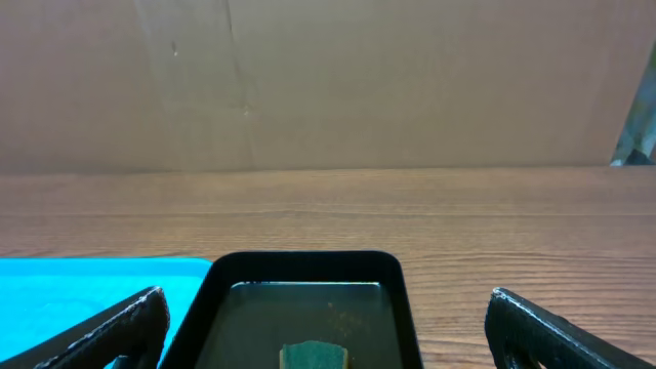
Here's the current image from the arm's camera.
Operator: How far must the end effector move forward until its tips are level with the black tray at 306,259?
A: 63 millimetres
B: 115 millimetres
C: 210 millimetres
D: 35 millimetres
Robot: C: 210 millimetres
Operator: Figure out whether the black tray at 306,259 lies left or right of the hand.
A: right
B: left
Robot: B: left
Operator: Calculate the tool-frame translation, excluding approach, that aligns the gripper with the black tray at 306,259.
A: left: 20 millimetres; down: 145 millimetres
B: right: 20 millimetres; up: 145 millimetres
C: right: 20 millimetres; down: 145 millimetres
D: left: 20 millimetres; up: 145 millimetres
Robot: A: left: 20 millimetres; down: 145 millimetres
